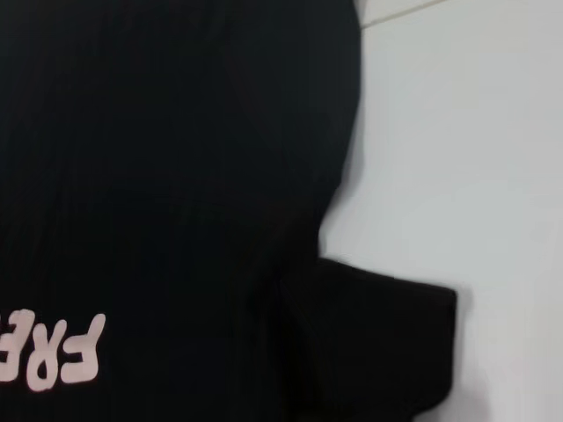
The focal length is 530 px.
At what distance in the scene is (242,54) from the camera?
0.422 m

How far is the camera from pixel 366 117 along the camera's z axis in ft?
1.119

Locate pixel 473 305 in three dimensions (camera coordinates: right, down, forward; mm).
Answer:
(91, 45, 261)

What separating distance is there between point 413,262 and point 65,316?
257 mm

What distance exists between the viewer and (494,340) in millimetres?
250

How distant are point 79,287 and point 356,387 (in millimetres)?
229

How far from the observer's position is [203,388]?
12.23 inches

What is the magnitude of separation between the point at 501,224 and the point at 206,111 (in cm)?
23.9

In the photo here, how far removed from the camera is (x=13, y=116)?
55.3cm

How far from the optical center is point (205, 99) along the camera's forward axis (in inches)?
16.59

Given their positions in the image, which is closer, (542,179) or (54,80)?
(542,179)

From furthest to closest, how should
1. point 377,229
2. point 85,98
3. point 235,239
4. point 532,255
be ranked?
1. point 85,98
2. point 235,239
3. point 377,229
4. point 532,255

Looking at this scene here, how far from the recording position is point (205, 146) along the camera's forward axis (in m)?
0.398

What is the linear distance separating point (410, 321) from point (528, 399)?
0.063 metres

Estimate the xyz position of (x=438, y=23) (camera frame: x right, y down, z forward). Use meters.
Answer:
(0.098, -0.122, 0.347)

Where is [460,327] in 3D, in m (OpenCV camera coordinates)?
(0.084, 0.056, 0.260)

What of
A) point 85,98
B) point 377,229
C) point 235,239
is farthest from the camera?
point 85,98

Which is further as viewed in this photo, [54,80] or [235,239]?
[54,80]

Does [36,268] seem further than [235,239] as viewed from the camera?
Yes

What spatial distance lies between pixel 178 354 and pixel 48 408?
10.8 centimetres

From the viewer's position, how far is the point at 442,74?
328mm

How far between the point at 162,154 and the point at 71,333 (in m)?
0.147

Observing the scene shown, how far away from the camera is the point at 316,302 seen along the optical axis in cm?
30.1
